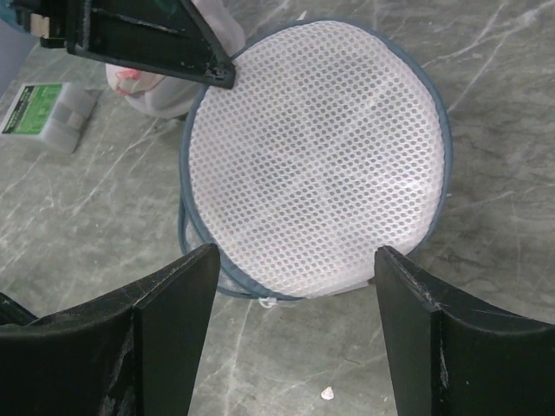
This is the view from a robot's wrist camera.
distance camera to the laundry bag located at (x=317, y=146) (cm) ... 23
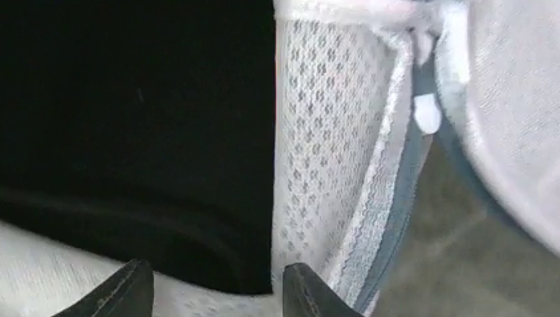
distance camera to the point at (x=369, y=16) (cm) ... 14
